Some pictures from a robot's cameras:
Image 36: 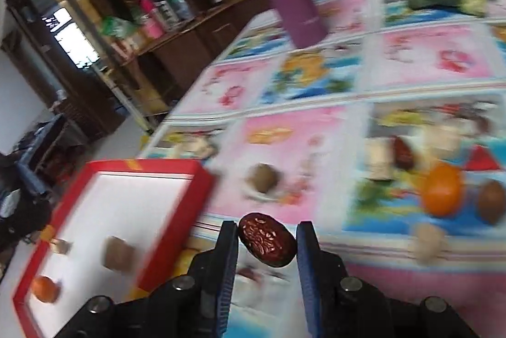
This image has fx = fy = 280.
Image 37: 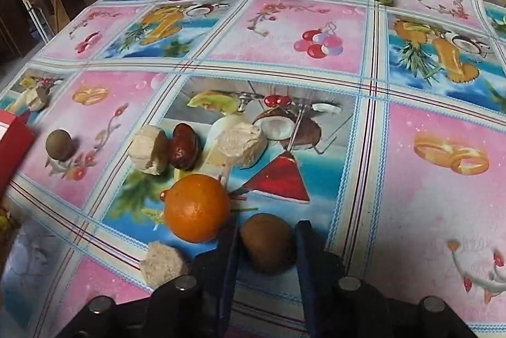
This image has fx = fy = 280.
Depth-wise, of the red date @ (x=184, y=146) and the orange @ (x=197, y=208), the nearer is the orange.
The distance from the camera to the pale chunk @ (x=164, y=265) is 114 millimeters.
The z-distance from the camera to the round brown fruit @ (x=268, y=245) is 108 millimeters.
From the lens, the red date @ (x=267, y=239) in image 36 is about 119 millimeters away.
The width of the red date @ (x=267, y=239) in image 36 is 19 millimeters.
